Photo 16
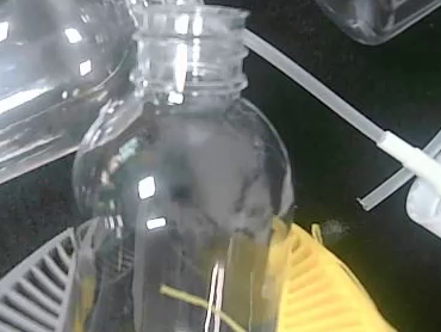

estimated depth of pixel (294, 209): 5.7in
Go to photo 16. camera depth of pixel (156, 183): 3.6in
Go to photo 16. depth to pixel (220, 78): 3.8in
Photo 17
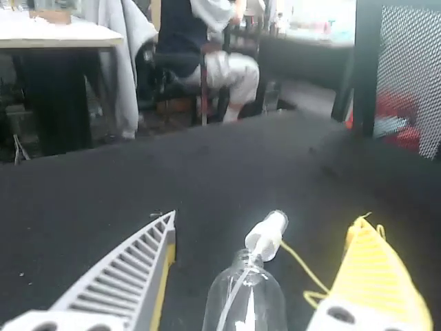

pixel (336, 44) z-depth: 64.3in
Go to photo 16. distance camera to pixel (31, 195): 5.6in
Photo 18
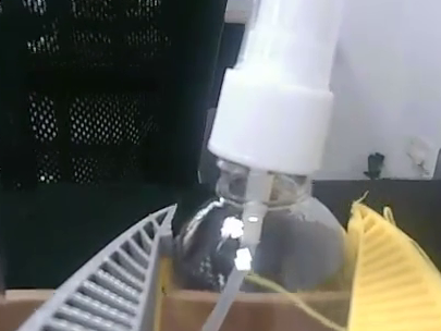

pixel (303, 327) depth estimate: 4.0in
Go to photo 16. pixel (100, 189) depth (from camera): 3.8in
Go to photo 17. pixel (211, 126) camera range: 18.0in
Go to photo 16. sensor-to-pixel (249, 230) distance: 3.8in
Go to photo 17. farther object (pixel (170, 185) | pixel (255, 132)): pixel (255, 132)
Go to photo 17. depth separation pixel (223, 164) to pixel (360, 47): 2.6in
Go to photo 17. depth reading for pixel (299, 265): 9.3in
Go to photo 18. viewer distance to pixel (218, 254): 4.1in
